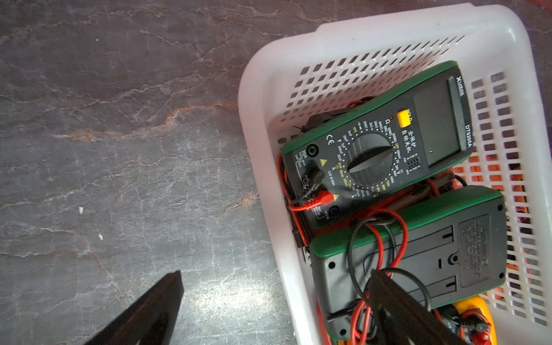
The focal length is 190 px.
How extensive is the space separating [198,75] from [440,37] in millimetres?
220

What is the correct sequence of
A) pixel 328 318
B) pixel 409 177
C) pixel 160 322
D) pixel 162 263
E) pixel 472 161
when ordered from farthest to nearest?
pixel 472 161 → pixel 162 263 → pixel 409 177 → pixel 328 318 → pixel 160 322

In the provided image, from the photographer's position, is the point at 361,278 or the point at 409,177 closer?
the point at 361,278

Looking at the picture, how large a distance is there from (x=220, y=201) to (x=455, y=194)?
0.727 ft

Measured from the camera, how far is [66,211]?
0.177 metres

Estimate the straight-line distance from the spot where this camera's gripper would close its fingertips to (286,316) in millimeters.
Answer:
175

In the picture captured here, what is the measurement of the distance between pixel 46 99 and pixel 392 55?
0.989 ft

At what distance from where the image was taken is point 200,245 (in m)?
0.206

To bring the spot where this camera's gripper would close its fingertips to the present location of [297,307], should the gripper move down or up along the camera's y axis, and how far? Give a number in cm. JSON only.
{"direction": "down", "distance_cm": 4.1}

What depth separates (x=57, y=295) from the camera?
176 mm

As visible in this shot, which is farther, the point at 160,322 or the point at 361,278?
the point at 361,278

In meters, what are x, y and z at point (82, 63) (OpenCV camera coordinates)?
(-0.177, -0.094, 0.179)

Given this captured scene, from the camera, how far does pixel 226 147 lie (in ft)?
0.693

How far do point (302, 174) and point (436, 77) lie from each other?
0.452 ft

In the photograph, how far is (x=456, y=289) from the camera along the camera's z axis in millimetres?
162

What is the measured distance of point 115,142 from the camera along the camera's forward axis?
18.6 cm

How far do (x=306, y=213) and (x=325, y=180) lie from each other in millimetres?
33

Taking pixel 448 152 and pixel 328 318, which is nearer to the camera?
pixel 328 318

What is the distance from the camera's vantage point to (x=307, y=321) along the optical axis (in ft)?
0.464

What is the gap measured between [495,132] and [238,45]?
0.286 m

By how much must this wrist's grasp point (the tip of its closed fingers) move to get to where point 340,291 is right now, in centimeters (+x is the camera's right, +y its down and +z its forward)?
(5.0, 3.6, 5.2)

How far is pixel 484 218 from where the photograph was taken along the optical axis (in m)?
0.161

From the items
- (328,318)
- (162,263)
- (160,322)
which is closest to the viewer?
(160,322)

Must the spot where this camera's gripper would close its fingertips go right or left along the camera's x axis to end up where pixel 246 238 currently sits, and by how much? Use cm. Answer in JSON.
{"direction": "left", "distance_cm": 3.1}

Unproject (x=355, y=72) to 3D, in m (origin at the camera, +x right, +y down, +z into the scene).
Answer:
(0.067, -0.077, 0.160)

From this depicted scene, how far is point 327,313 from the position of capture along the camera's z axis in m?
0.149

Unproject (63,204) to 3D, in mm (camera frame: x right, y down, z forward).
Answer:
(-192, 28, 177)
